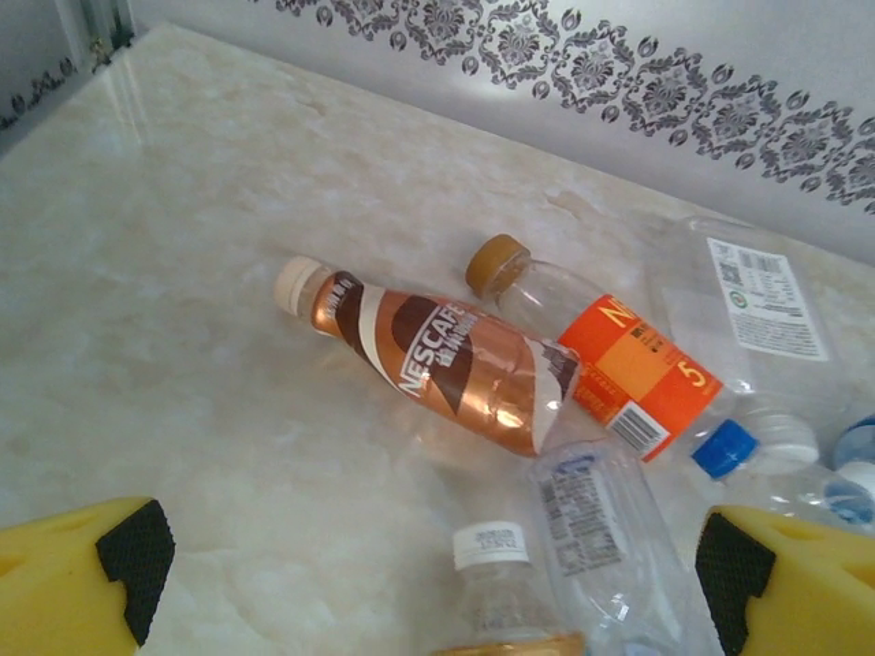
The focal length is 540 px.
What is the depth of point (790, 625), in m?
0.071
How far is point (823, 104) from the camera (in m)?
0.393
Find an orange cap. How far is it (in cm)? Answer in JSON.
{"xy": [487, 263], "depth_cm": 31.7}
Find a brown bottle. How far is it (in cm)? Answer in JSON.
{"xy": [496, 379], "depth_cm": 24.6}
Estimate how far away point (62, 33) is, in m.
0.425
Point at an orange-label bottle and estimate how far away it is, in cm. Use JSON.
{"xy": [643, 386], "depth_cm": 26.8}
